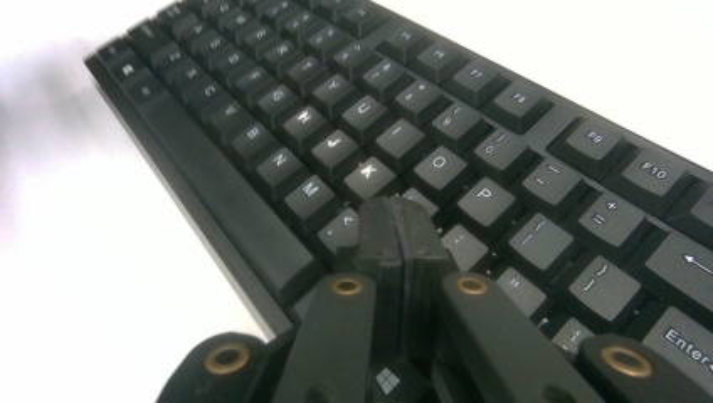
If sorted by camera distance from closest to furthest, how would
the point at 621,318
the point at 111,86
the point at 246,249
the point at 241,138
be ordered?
the point at 621,318 < the point at 246,249 < the point at 241,138 < the point at 111,86

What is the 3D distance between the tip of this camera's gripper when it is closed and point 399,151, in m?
0.029

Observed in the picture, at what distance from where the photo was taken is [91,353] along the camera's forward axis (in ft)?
0.421

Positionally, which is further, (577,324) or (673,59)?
(673,59)

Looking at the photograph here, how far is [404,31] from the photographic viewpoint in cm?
15.9

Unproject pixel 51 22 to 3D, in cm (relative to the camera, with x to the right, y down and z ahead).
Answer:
(-21.2, -12.5, 25.3)

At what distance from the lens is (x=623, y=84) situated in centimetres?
15.7

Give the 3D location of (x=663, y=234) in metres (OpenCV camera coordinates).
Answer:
(0.085, 0.009, 0.100)

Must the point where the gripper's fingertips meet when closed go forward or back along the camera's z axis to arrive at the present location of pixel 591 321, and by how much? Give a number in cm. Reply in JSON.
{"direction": "back", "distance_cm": 1.9}

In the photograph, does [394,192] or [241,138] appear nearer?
[394,192]

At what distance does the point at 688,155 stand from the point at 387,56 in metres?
0.122

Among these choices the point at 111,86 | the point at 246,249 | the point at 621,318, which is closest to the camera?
the point at 621,318

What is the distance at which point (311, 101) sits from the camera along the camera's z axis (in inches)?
5.94

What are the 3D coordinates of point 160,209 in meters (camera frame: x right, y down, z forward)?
(-0.084, 0.003, 0.157)

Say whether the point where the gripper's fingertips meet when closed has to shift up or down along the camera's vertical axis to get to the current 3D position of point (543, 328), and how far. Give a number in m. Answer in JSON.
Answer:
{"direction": "down", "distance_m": 0.027}

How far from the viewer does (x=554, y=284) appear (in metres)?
0.099

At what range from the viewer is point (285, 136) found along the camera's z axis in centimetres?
14.4

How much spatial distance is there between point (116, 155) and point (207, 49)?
68mm

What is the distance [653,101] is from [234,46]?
0.621ft

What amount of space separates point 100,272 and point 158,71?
9.8cm

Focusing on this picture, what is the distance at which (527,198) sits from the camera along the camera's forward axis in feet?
0.372

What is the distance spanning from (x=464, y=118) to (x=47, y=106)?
0.747 feet

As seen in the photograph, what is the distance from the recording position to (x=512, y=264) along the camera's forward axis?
0.105 m

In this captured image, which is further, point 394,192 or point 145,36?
point 145,36

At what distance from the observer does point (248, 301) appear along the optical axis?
0.423 feet

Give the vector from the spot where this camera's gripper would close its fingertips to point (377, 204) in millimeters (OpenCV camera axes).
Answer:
(-3, -6, -19)
